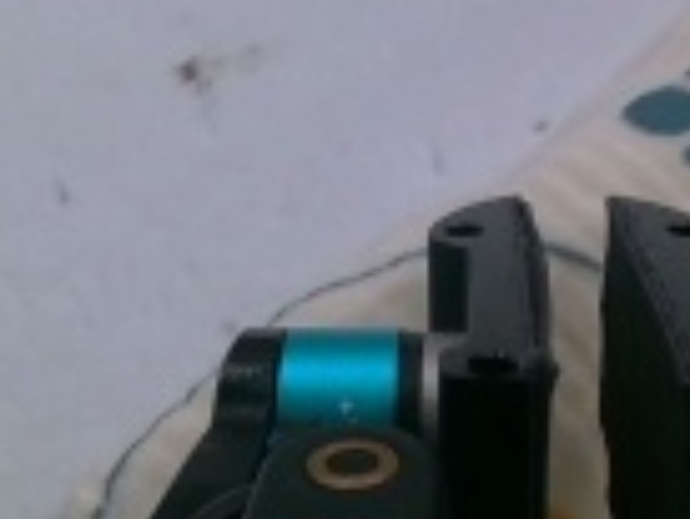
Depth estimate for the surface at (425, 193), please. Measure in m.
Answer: 0.154 meters, roughly.
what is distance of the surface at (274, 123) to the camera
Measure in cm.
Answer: I'd say 16.1 centimeters.
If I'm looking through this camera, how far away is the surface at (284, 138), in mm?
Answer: The surface at (284, 138) sits about 159 millimeters away.
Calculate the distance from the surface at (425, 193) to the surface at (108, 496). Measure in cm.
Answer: The distance is about 5.9 centimeters.
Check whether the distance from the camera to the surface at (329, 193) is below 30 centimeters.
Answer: Yes
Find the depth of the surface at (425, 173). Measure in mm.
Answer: It's about 156 millimeters away.
